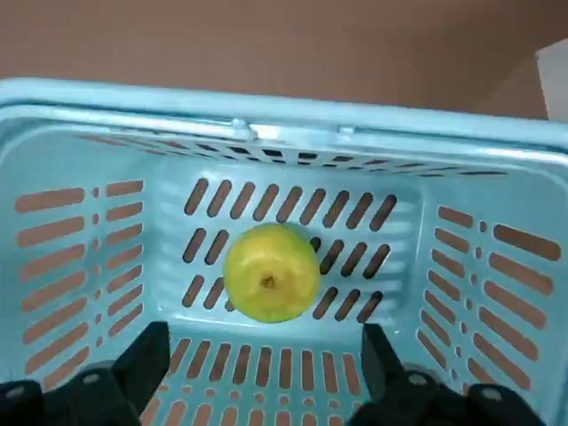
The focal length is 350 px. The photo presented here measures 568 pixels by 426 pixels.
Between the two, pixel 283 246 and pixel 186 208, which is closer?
pixel 283 246

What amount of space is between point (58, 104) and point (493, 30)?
32.8 centimetres

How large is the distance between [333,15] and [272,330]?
29.3 centimetres

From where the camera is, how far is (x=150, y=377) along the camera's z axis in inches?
4.85

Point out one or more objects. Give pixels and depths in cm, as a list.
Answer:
- basket (497, 285): 22.0 cm
- green apple (270, 272): 26.7 cm

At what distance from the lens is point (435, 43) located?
0.29 meters

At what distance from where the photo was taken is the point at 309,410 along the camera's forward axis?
25.7 centimetres

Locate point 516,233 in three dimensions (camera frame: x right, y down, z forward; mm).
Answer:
(139, 10, 206)

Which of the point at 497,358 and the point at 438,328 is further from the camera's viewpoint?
the point at 438,328

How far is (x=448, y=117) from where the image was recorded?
13.3cm

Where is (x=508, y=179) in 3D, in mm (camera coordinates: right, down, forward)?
(122, -21, 187)

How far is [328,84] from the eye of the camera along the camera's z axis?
301 millimetres

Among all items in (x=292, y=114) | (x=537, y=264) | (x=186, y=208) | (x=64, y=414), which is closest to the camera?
(x=64, y=414)

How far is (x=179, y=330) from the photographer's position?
335mm

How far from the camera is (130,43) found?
0.30 m

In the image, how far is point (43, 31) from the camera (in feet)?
0.98

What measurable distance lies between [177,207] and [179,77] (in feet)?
0.38

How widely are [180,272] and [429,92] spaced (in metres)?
0.28
